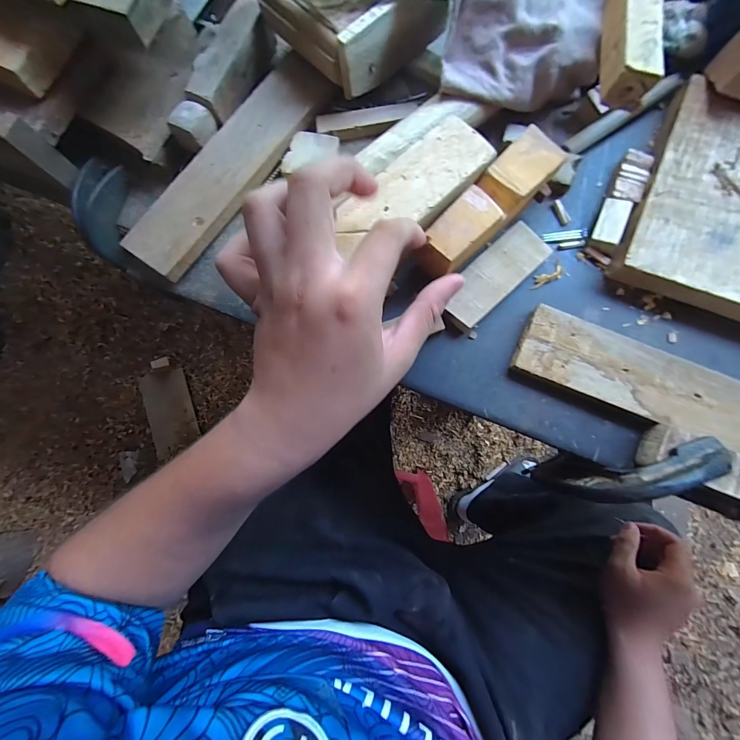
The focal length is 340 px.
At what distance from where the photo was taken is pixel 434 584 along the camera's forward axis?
1.101 ft

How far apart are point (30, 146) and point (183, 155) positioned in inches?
3.66

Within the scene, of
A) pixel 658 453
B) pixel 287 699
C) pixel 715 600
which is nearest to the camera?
pixel 287 699

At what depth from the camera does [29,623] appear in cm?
19.4

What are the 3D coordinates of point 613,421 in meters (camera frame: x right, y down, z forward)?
(0.165, 0.034, 0.229)

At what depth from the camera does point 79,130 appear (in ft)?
0.827

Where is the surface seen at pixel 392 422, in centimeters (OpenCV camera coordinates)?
(6.3, 14.4, 93.3)

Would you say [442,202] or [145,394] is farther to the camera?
[145,394]

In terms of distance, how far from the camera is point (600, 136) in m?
0.249

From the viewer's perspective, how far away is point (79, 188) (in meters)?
0.253

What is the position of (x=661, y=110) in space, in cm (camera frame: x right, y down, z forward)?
(22.4, -20.0, 26.0)

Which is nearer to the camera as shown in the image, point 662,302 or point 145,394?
point 662,302

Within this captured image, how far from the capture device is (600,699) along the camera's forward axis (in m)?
0.355

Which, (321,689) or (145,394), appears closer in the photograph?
(321,689)

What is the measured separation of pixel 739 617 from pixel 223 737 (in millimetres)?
1384

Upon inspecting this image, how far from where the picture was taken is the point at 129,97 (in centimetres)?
25.8

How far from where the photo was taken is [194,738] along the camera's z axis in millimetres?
149

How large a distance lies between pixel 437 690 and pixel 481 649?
8.5cm

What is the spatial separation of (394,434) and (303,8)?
83.3 centimetres

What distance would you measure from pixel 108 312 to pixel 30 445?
358 millimetres

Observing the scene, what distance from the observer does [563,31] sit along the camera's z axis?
0.224 metres

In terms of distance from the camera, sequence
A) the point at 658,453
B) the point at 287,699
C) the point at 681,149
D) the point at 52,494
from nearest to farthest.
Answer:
the point at 287,699
the point at 658,453
the point at 681,149
the point at 52,494

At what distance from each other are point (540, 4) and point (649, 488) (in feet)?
1.004
